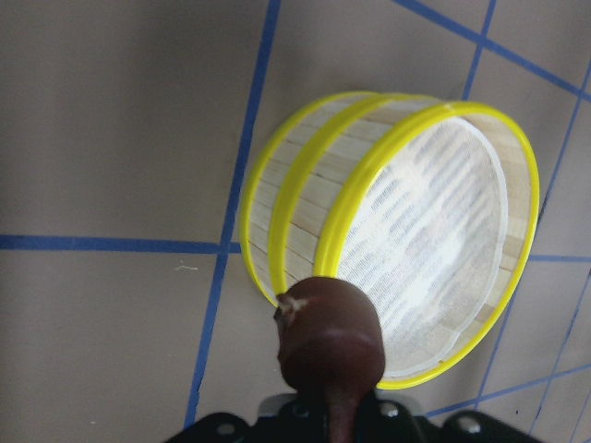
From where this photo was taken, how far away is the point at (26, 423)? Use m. Somewhere near 0.308 m.
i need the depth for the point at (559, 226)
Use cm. I'd estimate 65.0 cm.
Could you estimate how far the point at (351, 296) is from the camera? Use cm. 14.9 cm from the camera.
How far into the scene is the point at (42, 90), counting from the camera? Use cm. I'd say 25.7 cm.
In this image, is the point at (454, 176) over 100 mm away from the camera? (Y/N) Y
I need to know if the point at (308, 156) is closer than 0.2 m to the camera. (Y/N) N
